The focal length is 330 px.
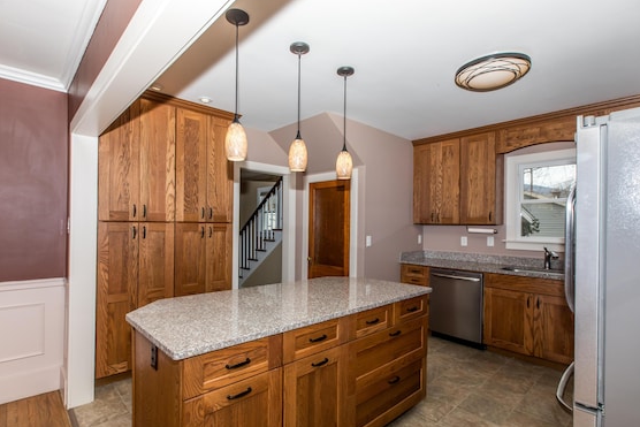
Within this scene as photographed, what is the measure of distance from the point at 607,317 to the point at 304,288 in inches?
66.5

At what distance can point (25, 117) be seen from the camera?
8.50 feet

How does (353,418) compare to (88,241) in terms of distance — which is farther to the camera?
(88,241)

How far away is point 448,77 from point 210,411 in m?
2.73

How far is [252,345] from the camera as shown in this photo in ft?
4.69

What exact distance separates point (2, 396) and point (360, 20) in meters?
3.72

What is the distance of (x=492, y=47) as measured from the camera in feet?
7.25

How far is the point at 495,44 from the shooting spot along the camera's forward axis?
2.17m

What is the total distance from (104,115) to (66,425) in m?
2.16

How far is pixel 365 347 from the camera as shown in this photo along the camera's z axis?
1945mm

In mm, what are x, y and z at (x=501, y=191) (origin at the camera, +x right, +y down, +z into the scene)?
(2167, -254, 3997)

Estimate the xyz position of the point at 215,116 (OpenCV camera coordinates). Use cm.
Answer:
(-106, -98, 335)

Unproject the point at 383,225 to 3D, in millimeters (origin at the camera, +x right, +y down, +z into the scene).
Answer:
(801, 153, 4156)

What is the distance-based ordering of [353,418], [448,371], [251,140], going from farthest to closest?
1. [251,140]
2. [448,371]
3. [353,418]

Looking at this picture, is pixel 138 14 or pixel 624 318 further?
pixel 138 14

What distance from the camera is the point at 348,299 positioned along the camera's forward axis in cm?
205

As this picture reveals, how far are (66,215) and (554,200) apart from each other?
489 cm

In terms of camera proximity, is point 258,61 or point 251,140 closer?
point 258,61

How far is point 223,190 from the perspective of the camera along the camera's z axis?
11.1ft

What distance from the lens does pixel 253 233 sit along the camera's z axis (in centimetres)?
641

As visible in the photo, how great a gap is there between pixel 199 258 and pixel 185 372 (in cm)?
207

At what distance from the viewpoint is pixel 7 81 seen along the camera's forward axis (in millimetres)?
2530

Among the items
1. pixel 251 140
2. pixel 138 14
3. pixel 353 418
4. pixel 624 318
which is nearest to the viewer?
pixel 624 318
